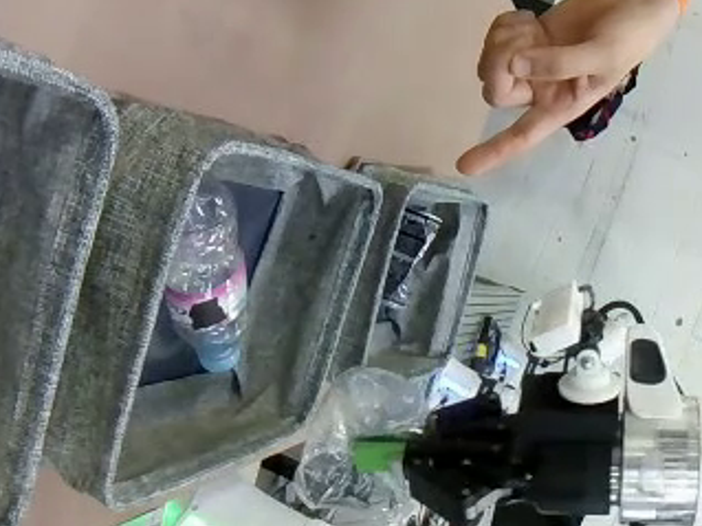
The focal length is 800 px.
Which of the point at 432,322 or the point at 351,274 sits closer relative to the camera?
the point at 351,274

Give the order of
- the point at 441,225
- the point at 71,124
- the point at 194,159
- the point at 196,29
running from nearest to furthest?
the point at 71,124, the point at 194,159, the point at 196,29, the point at 441,225

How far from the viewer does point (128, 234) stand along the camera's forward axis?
0.406 m

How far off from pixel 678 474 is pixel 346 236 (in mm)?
330

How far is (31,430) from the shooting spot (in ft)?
1.119

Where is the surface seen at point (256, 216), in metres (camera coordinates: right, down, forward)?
(-0.074, -0.037, 0.625)

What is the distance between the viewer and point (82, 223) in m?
0.332

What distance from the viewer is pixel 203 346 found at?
55.7cm

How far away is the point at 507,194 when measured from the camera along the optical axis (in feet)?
12.141

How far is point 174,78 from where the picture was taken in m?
0.484

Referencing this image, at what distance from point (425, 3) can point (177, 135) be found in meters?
0.441

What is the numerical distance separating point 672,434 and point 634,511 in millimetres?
54

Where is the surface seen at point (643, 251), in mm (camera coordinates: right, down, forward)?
(1339, -72, 3517)

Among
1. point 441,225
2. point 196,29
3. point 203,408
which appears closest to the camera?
point 196,29

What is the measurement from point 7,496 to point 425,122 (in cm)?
66.6

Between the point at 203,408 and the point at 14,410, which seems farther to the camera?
the point at 203,408

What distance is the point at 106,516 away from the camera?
0.568 m

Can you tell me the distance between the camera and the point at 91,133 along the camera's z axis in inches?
12.81

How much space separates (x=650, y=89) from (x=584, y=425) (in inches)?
134.50

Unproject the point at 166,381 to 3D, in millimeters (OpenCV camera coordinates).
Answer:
(-141, 86, 590)

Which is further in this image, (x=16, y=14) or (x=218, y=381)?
(x=218, y=381)

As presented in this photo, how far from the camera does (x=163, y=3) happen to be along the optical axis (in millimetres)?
447

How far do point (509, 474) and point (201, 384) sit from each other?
10.51 inches
